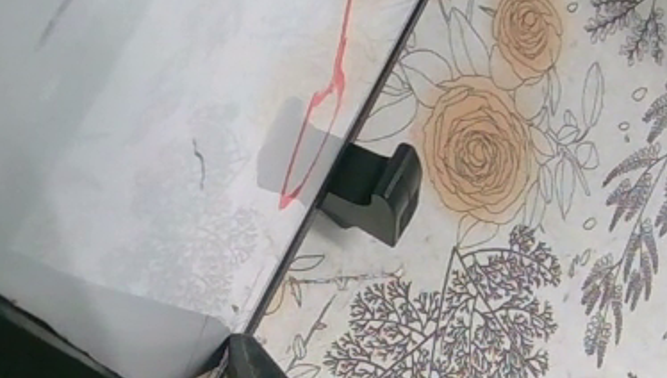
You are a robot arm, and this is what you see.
**Question:** Looking at this photo, what's the depth of the point at (641, 261)? Give it in millimeters. Reply in plain English.
**Answer:** Somewhere near 257 millimetres.

**Question:** Give me the depth of the point at (295, 54). Give it in millimeters. Reply in plain English.
**Answer:** Around 107 millimetres.

**Question:** Am I right that the point at (270, 72) is closer to the camera than the point at (569, 54), or not? Yes or no?
**Answer:** Yes

**Question:** Could you estimate how far the point at (502, 95) is from the camera? Give it in millimeters. Reply in plain English.
**Answer:** It's 232 millimetres away.

